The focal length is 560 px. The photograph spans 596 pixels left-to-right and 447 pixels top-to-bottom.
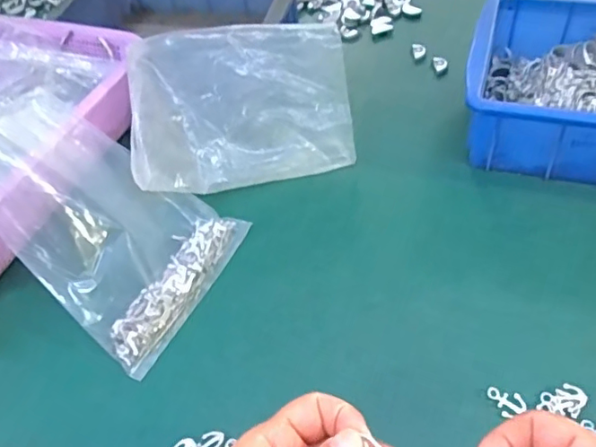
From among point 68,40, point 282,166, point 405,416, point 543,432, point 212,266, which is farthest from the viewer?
point 68,40

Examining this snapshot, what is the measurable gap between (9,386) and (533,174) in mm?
425

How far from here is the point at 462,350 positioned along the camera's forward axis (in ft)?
1.21

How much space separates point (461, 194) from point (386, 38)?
0.25 m

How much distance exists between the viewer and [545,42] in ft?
1.74

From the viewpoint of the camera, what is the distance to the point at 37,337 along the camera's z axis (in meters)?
0.40

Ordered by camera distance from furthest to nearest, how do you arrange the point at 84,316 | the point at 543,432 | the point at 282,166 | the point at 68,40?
1. the point at 68,40
2. the point at 282,166
3. the point at 84,316
4. the point at 543,432

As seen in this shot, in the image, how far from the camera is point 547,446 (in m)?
0.25

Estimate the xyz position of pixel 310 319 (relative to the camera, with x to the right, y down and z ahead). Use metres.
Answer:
(0.008, 0.068, 0.390)

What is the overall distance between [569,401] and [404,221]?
6.80 inches

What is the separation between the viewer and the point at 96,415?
14.18 inches

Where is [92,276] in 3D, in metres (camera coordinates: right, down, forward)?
(-0.143, 0.037, 0.386)

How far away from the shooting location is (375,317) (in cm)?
39.0

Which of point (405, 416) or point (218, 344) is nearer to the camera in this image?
point (405, 416)

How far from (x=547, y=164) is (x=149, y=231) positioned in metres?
0.32

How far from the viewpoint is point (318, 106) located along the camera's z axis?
46.6 cm

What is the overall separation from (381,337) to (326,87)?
21.6cm

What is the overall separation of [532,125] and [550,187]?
0.06m

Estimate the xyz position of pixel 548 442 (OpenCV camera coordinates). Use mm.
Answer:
(112, 98, 248)

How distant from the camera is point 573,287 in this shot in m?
0.39

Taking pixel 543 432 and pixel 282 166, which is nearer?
pixel 543 432

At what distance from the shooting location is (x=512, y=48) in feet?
1.77
